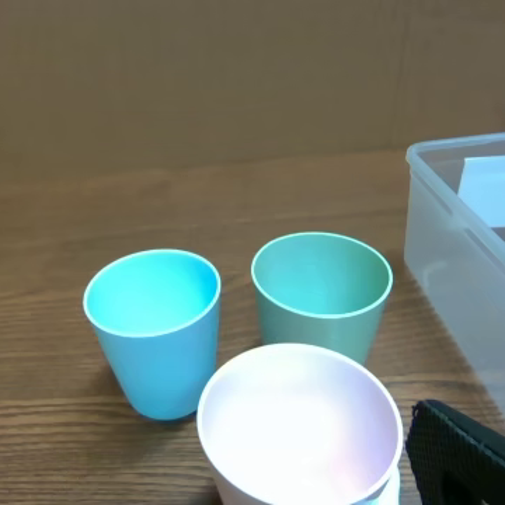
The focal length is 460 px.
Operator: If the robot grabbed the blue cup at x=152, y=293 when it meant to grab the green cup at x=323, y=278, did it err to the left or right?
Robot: left
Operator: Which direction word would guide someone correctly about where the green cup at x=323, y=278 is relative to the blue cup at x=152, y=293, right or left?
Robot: right
